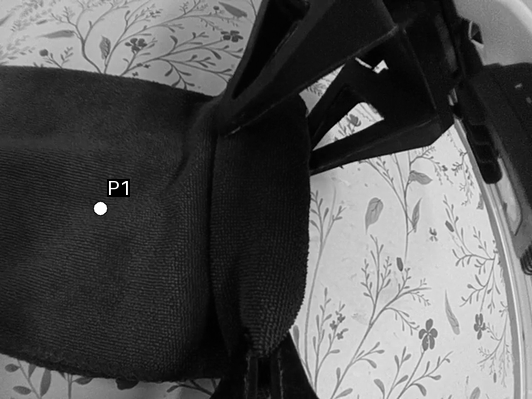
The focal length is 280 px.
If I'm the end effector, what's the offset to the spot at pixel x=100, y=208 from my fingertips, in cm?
Head 6.6 cm to the left, 3.9 cm up and 2.6 cm forward.
